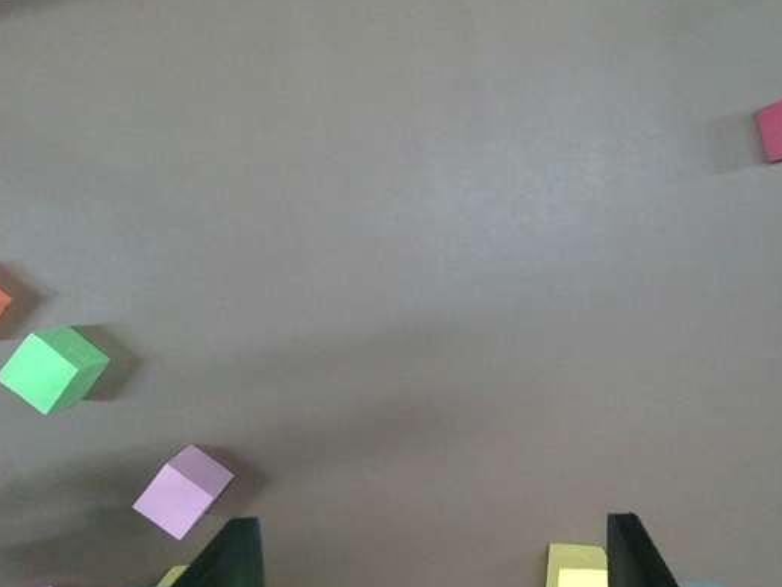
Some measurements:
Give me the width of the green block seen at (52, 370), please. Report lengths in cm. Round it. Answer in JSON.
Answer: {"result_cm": 8}
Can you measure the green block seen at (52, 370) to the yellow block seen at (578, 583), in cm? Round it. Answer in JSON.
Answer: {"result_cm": 59}
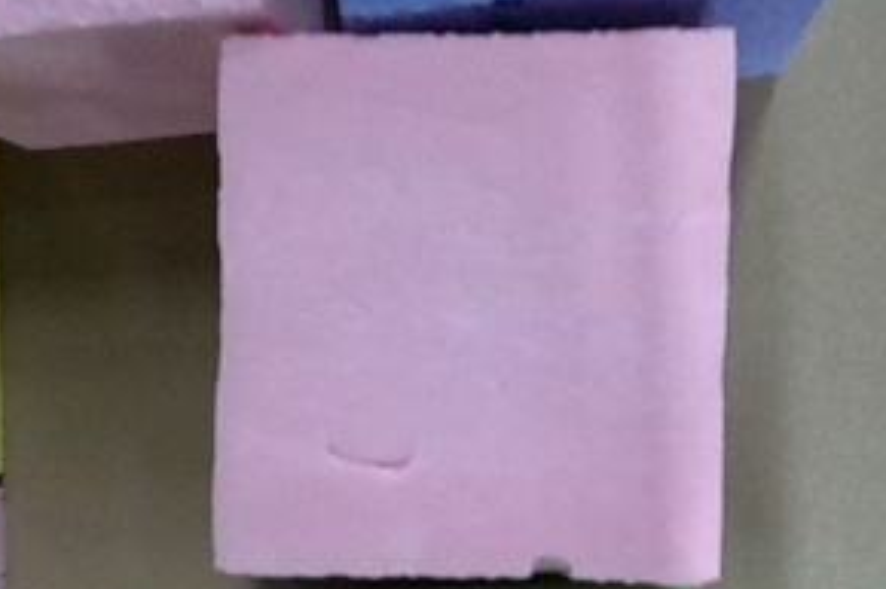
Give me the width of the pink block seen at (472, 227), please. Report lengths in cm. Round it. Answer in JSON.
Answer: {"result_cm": 6}
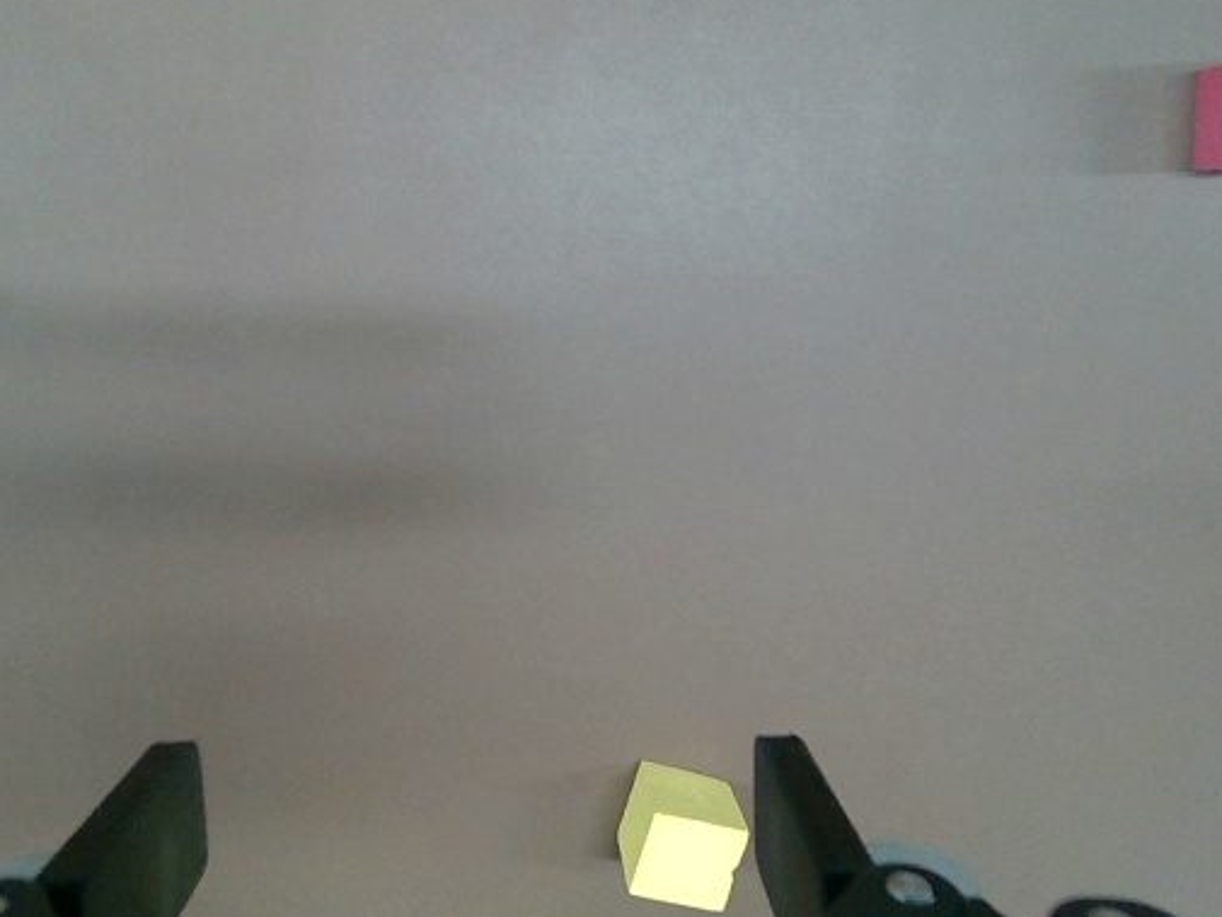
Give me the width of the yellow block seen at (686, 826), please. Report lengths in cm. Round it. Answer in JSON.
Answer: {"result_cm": 8}
